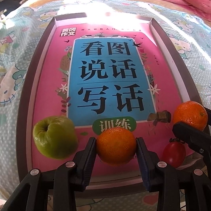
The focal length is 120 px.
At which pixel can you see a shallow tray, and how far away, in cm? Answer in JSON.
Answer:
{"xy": [173, 57], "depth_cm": 17.3}

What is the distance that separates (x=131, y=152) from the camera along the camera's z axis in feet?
0.329

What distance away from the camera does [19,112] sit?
11.4 centimetres

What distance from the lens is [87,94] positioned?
0.155 meters

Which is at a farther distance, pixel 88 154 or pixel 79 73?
pixel 79 73

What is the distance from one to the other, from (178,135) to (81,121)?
10.8 centimetres

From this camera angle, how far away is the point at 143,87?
0.163 meters

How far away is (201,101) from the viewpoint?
128 millimetres

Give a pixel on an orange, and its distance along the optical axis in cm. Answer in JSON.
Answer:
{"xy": [116, 145], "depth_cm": 9.9}

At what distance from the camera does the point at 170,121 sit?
0.477 ft

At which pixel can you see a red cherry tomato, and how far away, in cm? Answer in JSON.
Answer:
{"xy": [174, 153], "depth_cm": 10.8}

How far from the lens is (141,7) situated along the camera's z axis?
1.063 ft

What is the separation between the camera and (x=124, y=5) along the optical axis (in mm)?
316

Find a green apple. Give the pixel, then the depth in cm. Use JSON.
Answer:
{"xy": [54, 137], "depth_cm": 8.6}

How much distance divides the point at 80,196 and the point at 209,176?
0.110 m

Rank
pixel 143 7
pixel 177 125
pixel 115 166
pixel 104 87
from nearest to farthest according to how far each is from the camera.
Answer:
pixel 177 125, pixel 115 166, pixel 104 87, pixel 143 7

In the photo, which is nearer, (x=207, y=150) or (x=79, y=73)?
(x=207, y=150)

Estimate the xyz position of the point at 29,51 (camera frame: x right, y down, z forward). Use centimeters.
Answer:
(-14.6, -10.2, 18.5)

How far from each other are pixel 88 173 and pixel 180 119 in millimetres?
100

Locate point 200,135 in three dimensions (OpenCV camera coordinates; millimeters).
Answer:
(83, 26, 81)

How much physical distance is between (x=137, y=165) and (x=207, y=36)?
0.538 metres
